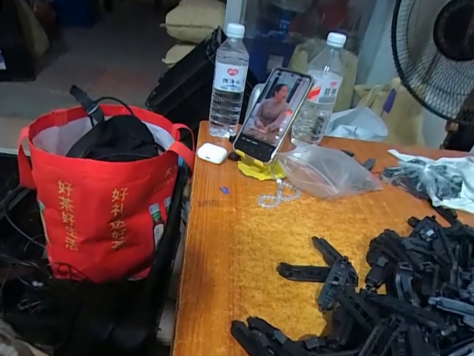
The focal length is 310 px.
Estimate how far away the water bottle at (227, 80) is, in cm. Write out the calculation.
Edges: (236, 22), (223, 137)
Real span ~ 21.7 cm
Apparent span = sqrt((236 - 223)**2 + (137 - 22)**2) = 116 px
Depth = focal length * real span / apparent span = 310 * 21.7 / 116 = 58.0 cm
